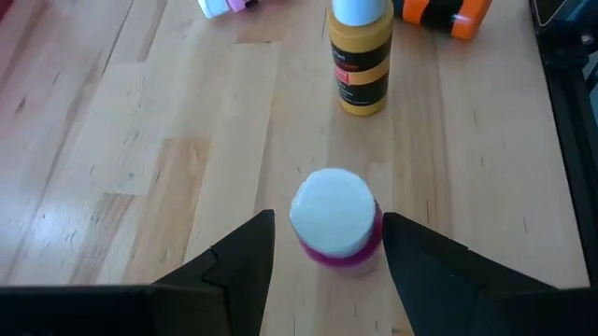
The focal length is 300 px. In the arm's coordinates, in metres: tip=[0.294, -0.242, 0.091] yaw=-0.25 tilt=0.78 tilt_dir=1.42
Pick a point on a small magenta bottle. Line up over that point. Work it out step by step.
Small magenta bottle: at (335, 224)
Where the gripper would land: (329, 223)
Offset right in the image ≈ 0.002 m
Offset up in the image ≈ -0.005 m
Image right, in the arm's axes = (cos(yaw), sin(yaw)) = (cos(-0.25), sin(-0.25)) = (0.969, -0.247)
Image up, in the arm's axes = (-sin(yaw), cos(yaw)) = (0.247, 0.969)
Move = offset right × image right + offset up × image up = 0.002 × (0.969, -0.247) + (-0.005) × (0.247, 0.969) = (0.001, -0.005) m
Target = tip + move = (0.294, -0.242) + (0.001, -0.005) = (0.295, -0.247) m
Distance to move = √(0.001² + (-0.005)²) = 0.005 m
Lined up to begin with (within 0.02 m)? 0.005 < 0.02, so yes
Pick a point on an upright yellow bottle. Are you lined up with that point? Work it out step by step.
Upright yellow bottle: at (360, 58)
Where the gripper would land: (329, 223)
Offset right in the image ≈ 0.019 m
Offset up in the image ≈ 0.094 m
Image right, in the arm's axes = (cos(yaw), sin(yaw)) = (cos(-0.25), sin(-0.25)) = (0.969, -0.247)
Image up, in the arm's axes = (-sin(yaw), cos(yaw)) = (0.247, 0.969)
Move = offset right × image right + offset up × image up = 0.019 × (0.969, -0.247) + 0.094 × (0.247, 0.969) = (0.042, 0.086) m
Target = tip + move = (0.294, -0.242) + (0.042, 0.086) = (0.336, -0.156) m
Distance to move = √(0.042² + 0.086²) = 0.096 m
Lined up (within 0.02 m)? 0.096 ≥ 0.02, so no
